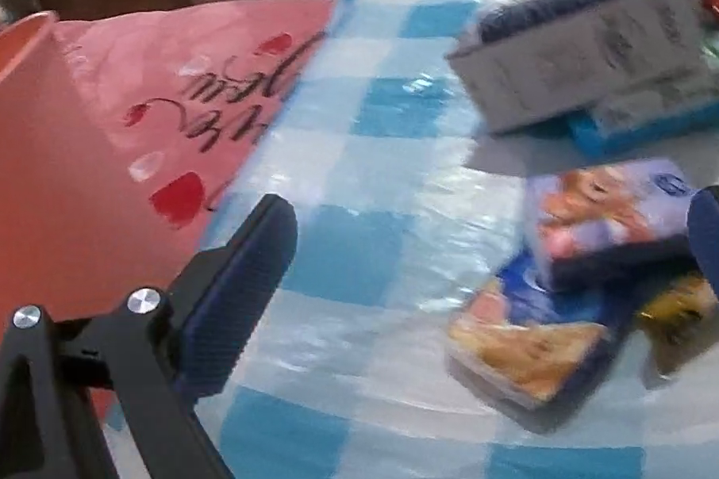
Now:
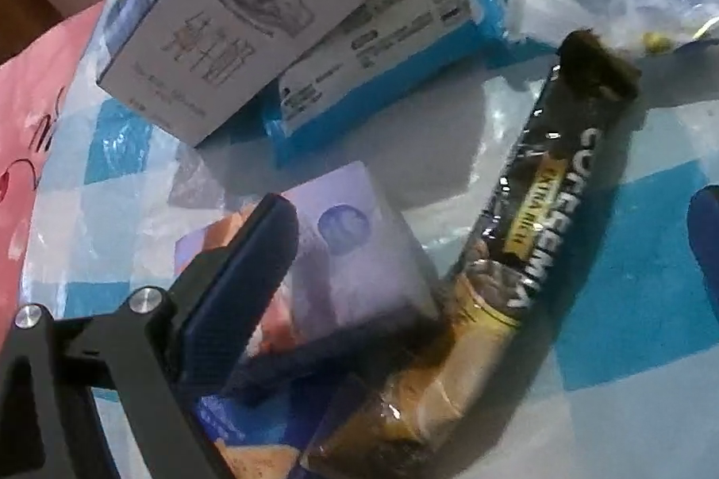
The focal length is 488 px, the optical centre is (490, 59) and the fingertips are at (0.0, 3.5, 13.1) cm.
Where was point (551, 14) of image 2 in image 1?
out of view
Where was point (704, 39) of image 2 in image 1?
out of view
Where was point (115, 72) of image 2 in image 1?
[476, 58]
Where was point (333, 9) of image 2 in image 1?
[658, 66]
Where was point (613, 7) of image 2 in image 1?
out of view
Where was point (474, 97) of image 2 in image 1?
[715, 145]
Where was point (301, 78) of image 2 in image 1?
[618, 104]
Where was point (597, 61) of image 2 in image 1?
out of view
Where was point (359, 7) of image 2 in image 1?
[668, 71]
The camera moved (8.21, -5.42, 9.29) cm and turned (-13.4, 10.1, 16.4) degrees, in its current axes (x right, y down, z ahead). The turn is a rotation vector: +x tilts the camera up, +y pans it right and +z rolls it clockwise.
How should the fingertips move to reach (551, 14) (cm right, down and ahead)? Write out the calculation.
Match in image 1: out of view, so can't triangulate
Estimated depth ≈ 15.1 cm
Right of the camera = (x − centre x) × depth ÷ focal length = (551 − 490) × 15.1 ÷ 488 = 1.9 cm
Down from the camera = (y − centre y) × depth ÷ focal length = (14 − 59) × 15.1 ÷ 488 = -1.4 cm
Offset = (right, down, depth) − fingertips = (1.9, -1.4, 15.1) − (0.0, 3.5, 13.1) = (1.9, -4.9, 2.0) cm
Would the fingertips close on that exact spot? no
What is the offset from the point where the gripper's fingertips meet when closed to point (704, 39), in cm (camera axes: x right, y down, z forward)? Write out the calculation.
Match in image 1: out of view, so can't triangulate
Estimated depth ≈ 13.8 cm
Right of the camera ≈ 6.5 cm
Down from the camera ≈ -0.6 cm
Offset = (right, down, depth) − fingertips = (6.5, -0.6, 13.8) − (0.0, 3.5, 13.1) = (6.5, -4.1, 0.7) cm
Would the fingertips close on that exact spot? no
